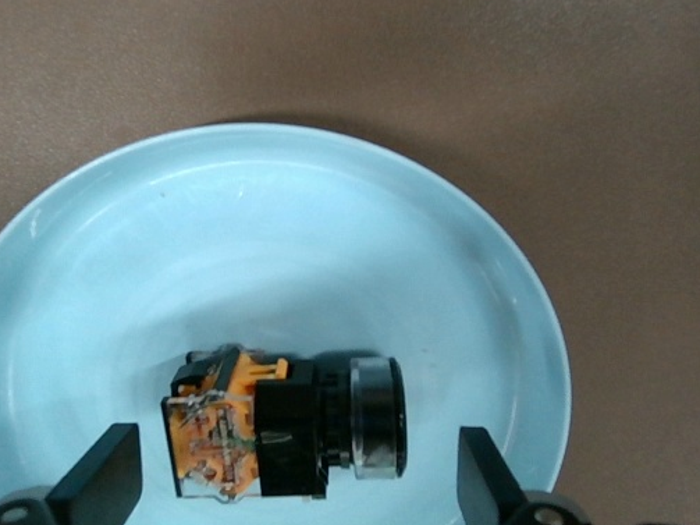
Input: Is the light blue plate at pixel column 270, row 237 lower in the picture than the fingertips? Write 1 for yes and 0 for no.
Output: 0
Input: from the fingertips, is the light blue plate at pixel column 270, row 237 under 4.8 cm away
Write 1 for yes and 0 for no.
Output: 0
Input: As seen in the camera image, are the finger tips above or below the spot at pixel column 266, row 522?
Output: above
